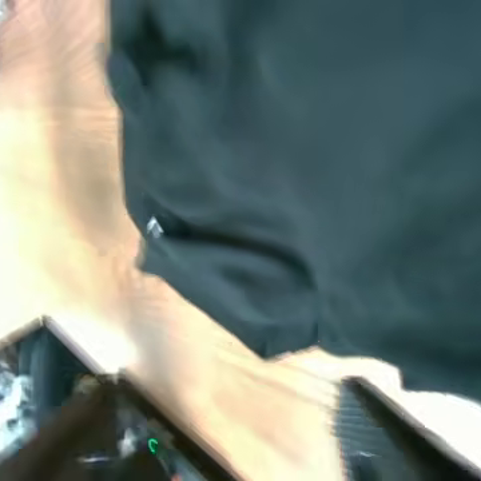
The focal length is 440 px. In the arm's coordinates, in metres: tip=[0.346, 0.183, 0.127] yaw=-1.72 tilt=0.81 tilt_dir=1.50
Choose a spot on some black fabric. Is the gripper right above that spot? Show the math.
Black fabric: pixel (310, 207)
Spot straight below the gripper: (417, 257)
Gap right in the picture ≈ -0.052 m
Gap up in the picture ≈ 0.000 m
Picture right, in the arm's axes = (cos(yaw), sin(yaw)) = (cos(-1.72), sin(-1.72)) = (-0.149, -0.989)
Picture up, in the arm's axes = (-sin(yaw), cos(yaw)) = (0.989, -0.149)
Move = gap right · picture right + gap up · picture up = -0.052 · (-0.149, -0.989) + 0.000 · (0.989, -0.149) = (0.008, 0.051) m
Goal = tip + move = (0.346, 0.183) + (0.008, 0.051) = (0.354, 0.234) m
Distance to move = √(0.008² + 0.051²) = 0.052 m
Lined up (within 0.02 m)? 0.052 ≥ 0.02, so no
